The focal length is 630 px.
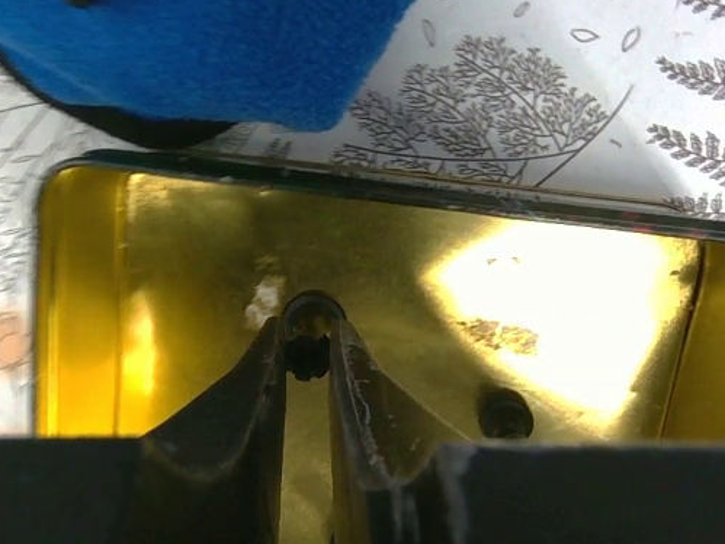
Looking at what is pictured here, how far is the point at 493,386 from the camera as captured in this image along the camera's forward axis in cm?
19.3

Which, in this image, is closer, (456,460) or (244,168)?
(456,460)

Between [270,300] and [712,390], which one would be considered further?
[270,300]

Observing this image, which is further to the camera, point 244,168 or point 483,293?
point 483,293

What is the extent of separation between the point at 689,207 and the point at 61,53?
6.52 inches

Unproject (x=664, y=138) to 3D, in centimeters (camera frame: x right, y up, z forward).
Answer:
(8.3, 3.7, 17.9)

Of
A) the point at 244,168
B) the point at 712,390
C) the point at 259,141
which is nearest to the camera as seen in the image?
the point at 244,168

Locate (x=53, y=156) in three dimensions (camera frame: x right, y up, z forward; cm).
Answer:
(-10.0, 3.7, 19.4)

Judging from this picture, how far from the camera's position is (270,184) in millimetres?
140

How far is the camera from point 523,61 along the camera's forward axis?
178mm

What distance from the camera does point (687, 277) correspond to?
0.598 ft

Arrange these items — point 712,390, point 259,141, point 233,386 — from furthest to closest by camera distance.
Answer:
point 259,141, point 712,390, point 233,386

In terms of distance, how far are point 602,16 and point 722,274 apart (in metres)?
0.076

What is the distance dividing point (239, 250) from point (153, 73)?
84 millimetres

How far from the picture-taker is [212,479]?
0.042 metres

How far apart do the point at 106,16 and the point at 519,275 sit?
129 millimetres

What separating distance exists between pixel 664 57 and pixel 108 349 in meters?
0.181

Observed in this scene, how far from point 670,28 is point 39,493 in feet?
0.621

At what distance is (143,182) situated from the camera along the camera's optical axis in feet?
0.619

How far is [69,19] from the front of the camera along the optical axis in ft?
0.371

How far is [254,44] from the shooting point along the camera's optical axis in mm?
102

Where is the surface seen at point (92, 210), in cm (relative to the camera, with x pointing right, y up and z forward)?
(-7.4, 1.7, 16.5)

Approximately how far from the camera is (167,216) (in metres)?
0.190
